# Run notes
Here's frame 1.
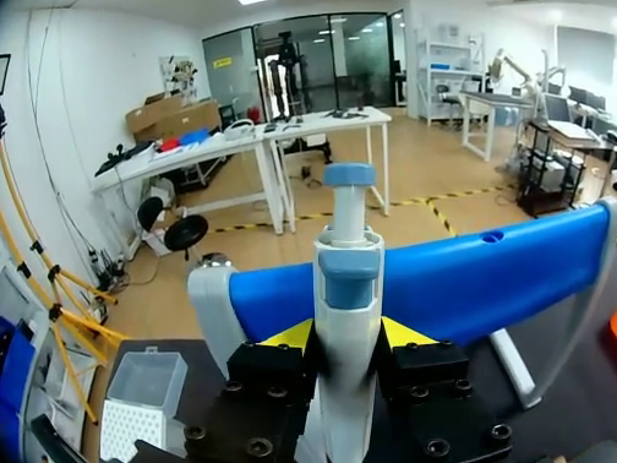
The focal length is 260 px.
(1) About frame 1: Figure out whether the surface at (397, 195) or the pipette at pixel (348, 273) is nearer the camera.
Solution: The pipette at pixel (348, 273) is closer to the camera.
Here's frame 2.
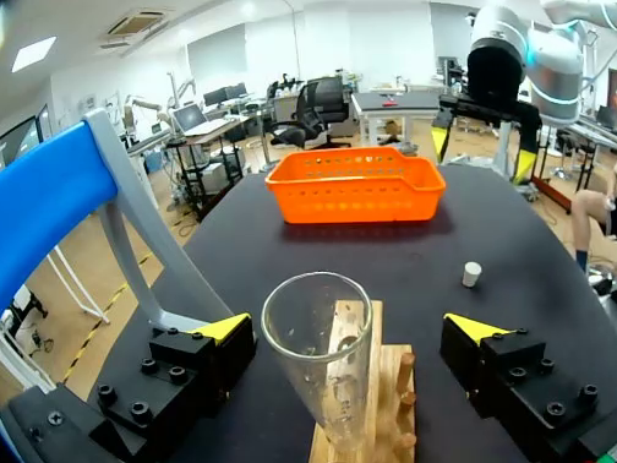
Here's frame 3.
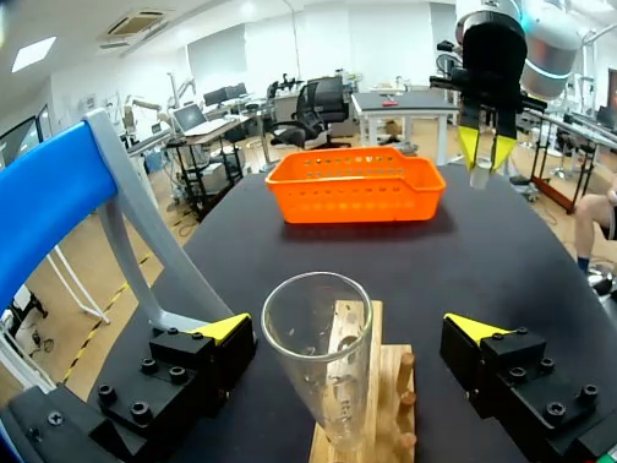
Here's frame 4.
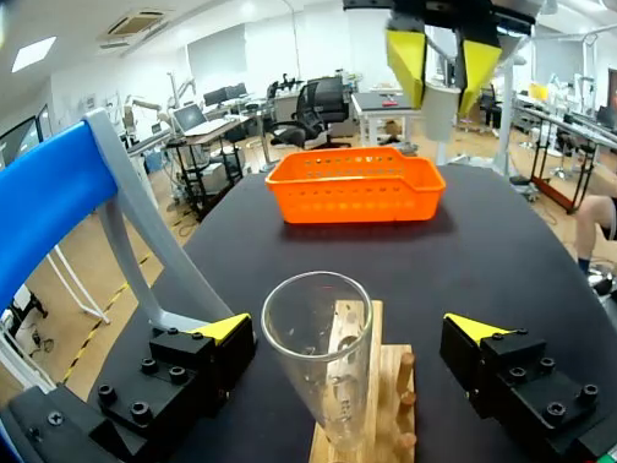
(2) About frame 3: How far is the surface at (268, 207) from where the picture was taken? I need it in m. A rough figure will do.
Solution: Looks like 0.5 m.
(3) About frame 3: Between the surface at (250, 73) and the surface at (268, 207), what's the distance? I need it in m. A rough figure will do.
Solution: It comes to 5.4 m.
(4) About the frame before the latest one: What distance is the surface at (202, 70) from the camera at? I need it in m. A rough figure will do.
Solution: The surface at (202, 70) sits about 4.8 m away.
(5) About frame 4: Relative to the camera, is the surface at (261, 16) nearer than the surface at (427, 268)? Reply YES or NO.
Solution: NO
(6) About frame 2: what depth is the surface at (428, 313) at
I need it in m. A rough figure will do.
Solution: Looks like 0.3 m.
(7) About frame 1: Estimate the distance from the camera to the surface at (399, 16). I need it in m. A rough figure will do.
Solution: 3.7 m or so.
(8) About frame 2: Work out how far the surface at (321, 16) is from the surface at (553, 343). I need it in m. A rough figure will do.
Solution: I get 5.4 m.
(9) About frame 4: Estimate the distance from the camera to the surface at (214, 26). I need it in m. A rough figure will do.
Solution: Somewhere near 3.8 m.
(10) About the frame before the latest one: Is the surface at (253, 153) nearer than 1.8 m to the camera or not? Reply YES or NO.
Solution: NO
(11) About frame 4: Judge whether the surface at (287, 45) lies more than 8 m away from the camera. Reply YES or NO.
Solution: NO
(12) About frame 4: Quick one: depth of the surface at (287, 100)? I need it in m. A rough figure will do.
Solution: Depth: 3.4 m.
